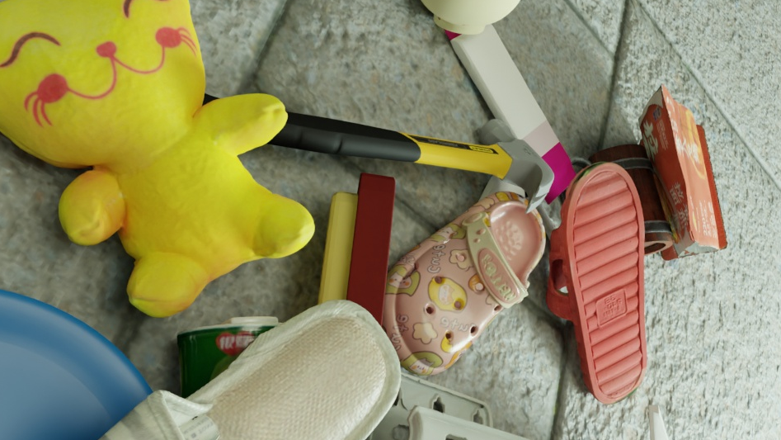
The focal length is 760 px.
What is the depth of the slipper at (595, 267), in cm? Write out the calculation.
Edges: (601, 162), (604, 404)
Real size across the line of sight: about 24.2 cm
Size in the image = sqrt((604 - 601)^2 + (404 - 162)^2) = 242 px
Depth = focal length * real size / size in the image = 760 * 24.2 / 242 = 76.0 cm
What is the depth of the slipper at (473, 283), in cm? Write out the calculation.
Edges: (392, 343), (536, 210)
Real size across the line of sight: about 15.9 cm
Size in the image = sqrt((536 - 392)^2 + (343 - 210)^2) = 196 px
Depth = focal length * real size / size in the image = 760 * 15.9 / 196 = 61.7 cm
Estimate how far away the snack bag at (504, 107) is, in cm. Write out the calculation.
Edges: (471, 35), (564, 190)
Real size across the line of sight: about 18.1 cm
Size in the image = sqrt((564 - 471)^2 + (190 - 35)^2) = 181 px
Depth = focal length * real size / size in the image = 760 * 18.1 / 181 = 76.0 cm
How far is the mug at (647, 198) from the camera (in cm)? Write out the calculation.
Edges: (615, 146), (648, 254)
Real size across the line of sight: about 12.4 cm
Size in the image = sqrt((648 - 615)^2 + (254 - 146)^2) = 113 px
Depth = focal length * real size / size in the image = 760 * 12.4 / 113 = 83.4 cm
